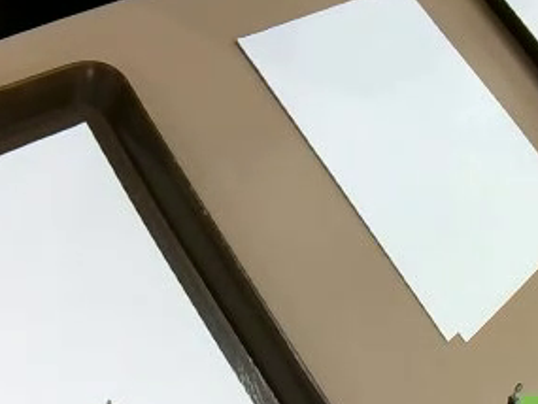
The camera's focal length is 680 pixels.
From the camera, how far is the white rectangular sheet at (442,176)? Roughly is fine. 58 centimeters
